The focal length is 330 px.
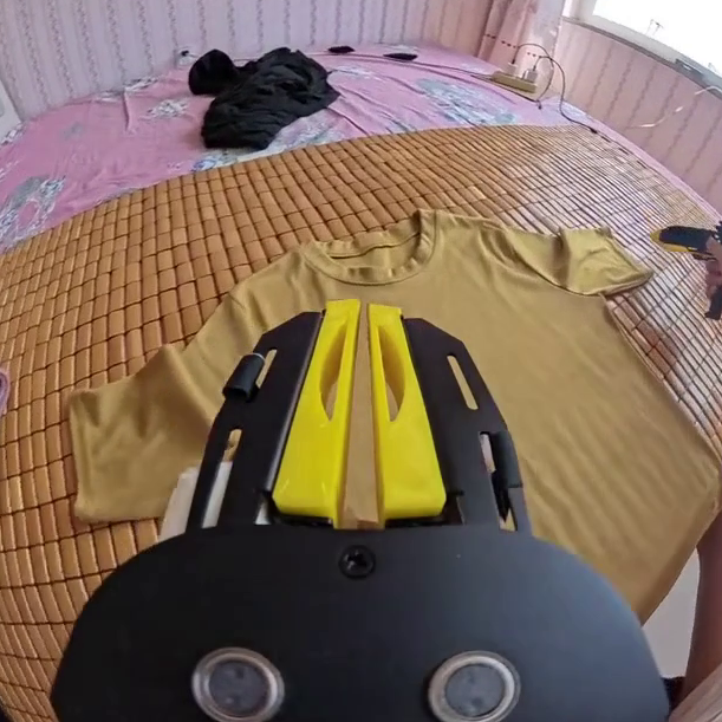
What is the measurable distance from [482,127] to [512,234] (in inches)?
16.46

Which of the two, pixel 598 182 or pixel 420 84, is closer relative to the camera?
pixel 598 182

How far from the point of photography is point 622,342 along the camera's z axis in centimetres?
32.7

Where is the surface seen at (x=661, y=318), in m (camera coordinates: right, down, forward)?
(0.422, -0.040, 0.352)

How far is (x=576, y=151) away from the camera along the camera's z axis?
1.944 ft

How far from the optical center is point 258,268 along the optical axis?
350 mm

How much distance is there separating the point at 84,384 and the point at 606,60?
199.6 centimetres

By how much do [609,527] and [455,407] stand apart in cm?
28.3

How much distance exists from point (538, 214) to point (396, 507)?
1.716ft

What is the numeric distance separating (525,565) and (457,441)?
0.032 metres

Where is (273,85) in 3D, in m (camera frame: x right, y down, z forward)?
(-0.192, -0.565, 0.527)

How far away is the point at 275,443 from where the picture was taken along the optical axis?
0.246 feet

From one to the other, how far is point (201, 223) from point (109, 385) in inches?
9.48

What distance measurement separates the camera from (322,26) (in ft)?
3.027

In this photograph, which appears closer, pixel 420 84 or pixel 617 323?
pixel 617 323

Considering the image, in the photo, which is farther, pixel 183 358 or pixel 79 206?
pixel 79 206

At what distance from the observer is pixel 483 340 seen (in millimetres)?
321

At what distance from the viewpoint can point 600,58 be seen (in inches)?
32.82

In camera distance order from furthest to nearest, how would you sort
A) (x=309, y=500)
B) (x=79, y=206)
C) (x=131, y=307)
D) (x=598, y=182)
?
(x=598, y=182)
(x=79, y=206)
(x=131, y=307)
(x=309, y=500)

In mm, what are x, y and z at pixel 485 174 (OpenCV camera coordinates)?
(215, -314, 486)

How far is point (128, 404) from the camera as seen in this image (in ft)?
0.866

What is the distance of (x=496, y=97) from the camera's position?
2.450ft

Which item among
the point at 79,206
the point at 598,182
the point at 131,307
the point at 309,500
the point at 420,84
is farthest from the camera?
the point at 420,84
